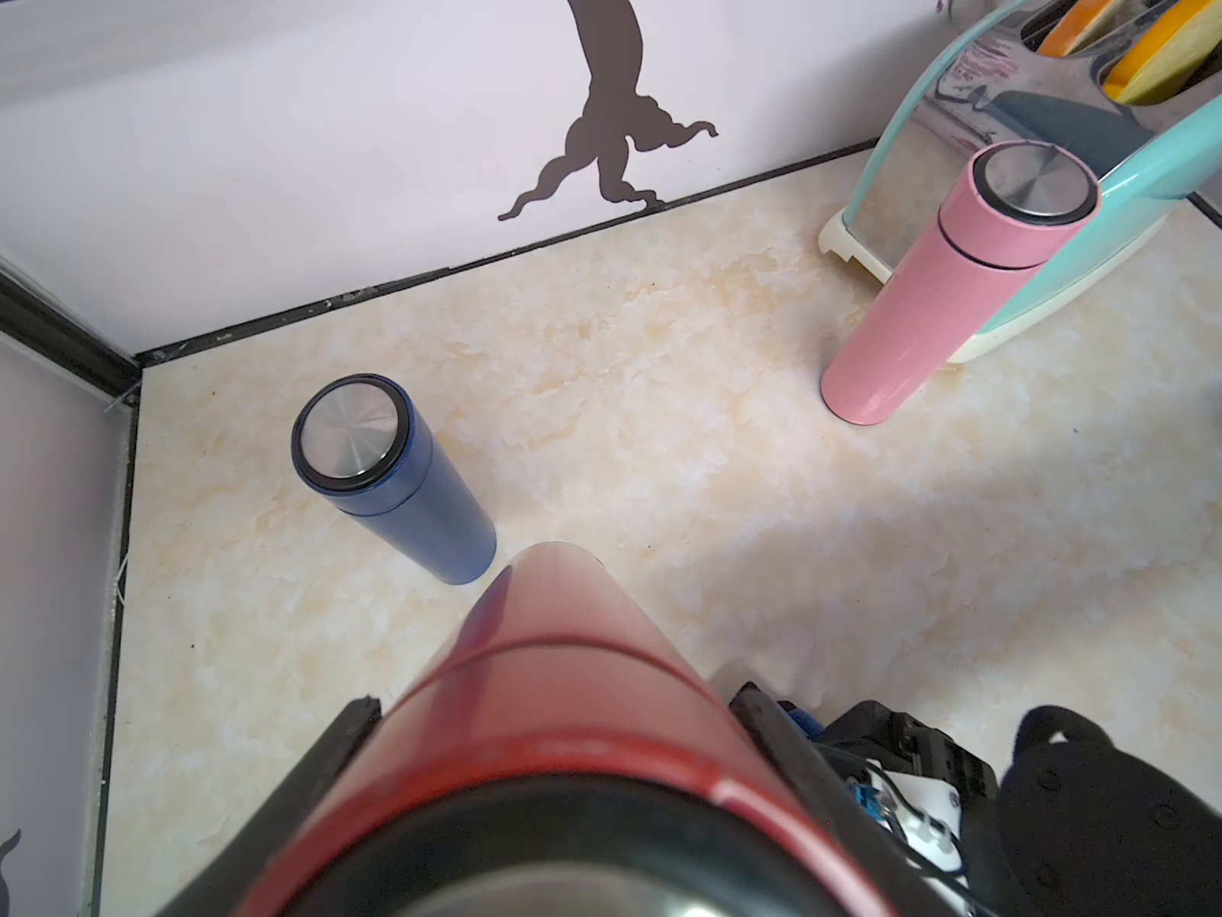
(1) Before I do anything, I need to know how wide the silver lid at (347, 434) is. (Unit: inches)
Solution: 1.9 inches
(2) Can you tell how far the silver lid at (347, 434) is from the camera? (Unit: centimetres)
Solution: 25.1 centimetres
